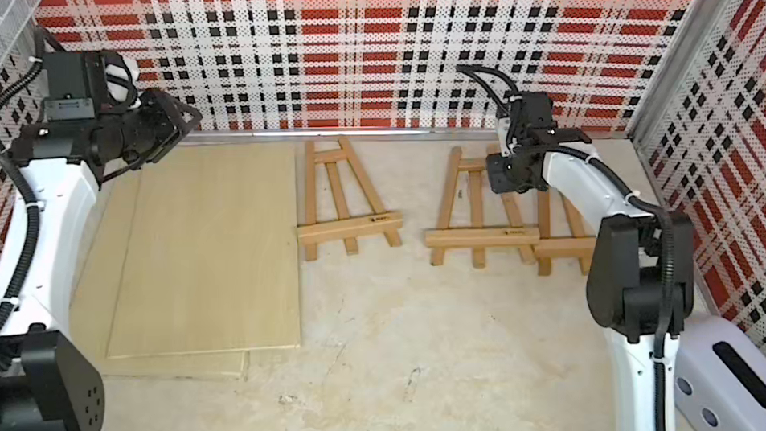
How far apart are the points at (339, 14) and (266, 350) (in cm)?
60.0
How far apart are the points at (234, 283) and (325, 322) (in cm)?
17.1
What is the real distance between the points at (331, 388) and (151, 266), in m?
0.374
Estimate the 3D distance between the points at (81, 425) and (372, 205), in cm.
71.0
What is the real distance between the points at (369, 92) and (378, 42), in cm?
13.6
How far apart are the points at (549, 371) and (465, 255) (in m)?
0.237
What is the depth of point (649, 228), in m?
0.656
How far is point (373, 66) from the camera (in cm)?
116.3
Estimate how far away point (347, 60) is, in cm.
115.4
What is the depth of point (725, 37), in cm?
100.6
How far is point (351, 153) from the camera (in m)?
1.185
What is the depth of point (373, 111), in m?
1.270
